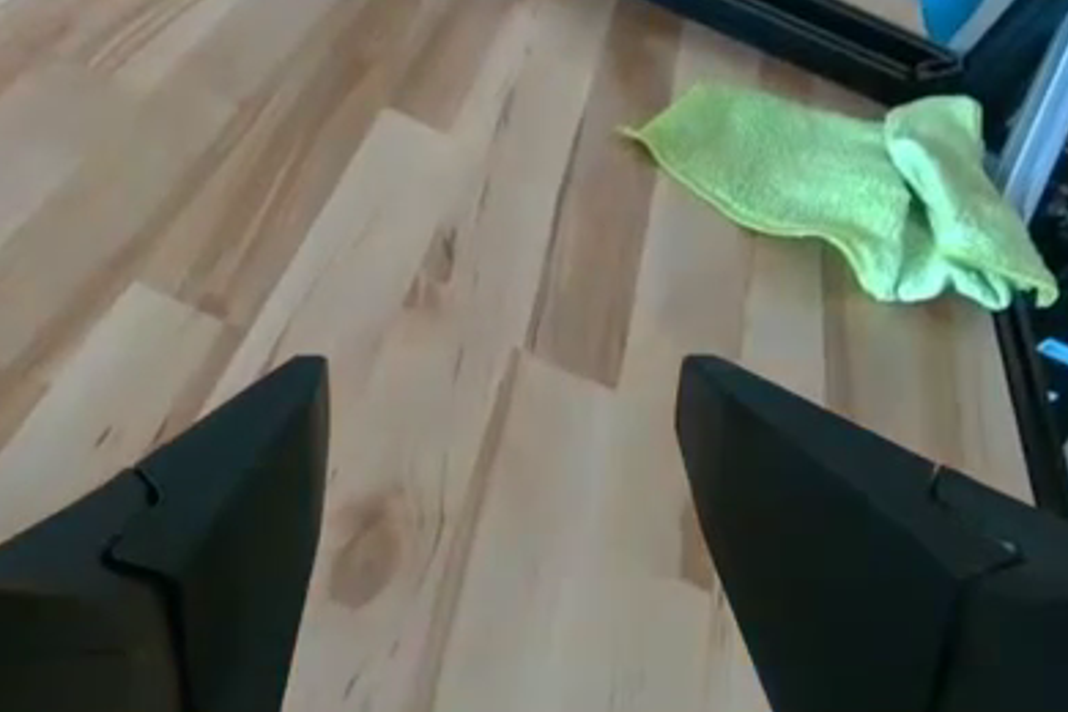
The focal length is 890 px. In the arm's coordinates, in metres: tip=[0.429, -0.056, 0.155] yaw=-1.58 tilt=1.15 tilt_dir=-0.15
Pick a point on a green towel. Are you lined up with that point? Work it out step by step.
Green towel: pixel (817, 173)
Going straight down, the gripper lands: below the picture
Error right in the picture ≈ 0.235 m
Error up in the picture ≈ 0.280 m
Picture right, in the arm's axes = (cos(yaw), sin(yaw)) = (cos(-1.58), sin(-1.58)) = (-0.009, -1.000)
Picture up, in the arm's axes = (-sin(yaw), cos(yaw)) = (1.000, -0.009)
Move = error right × picture right + error up × picture up = 0.235 × (-0.009, -1.000) + 0.280 × (1.000, -0.009) = (0.278, -0.238) m
New position = tip + move = (0.429, -0.056) + (0.278, -0.238) = (0.707, -0.294) m
Distance to move = √(0.278² + (-0.238)²) = 0.366 m
Lined up (within 0.02 m)? 0.366 ≥ 0.02, so no
